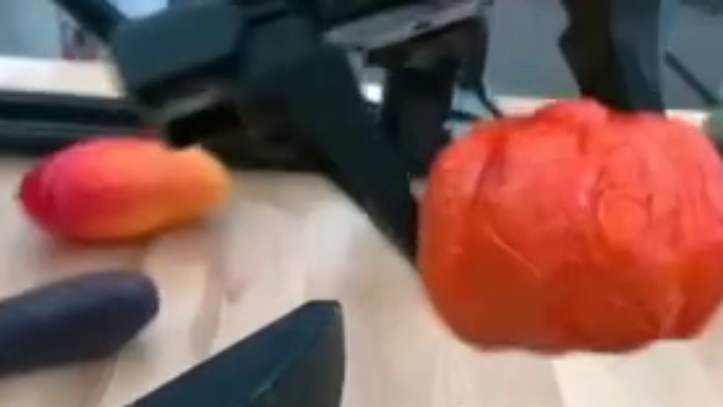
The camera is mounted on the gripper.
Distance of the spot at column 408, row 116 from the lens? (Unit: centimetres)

Approx. 62.6 centimetres

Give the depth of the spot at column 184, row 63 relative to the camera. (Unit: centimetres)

Approx. 21.5 centimetres

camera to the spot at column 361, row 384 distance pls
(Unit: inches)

Approx. 17.7 inches

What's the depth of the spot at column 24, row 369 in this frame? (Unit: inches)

Approx. 17.5 inches

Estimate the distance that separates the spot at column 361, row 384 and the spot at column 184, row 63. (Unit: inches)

Approx. 10.7 inches

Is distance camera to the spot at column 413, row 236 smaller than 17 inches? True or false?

True

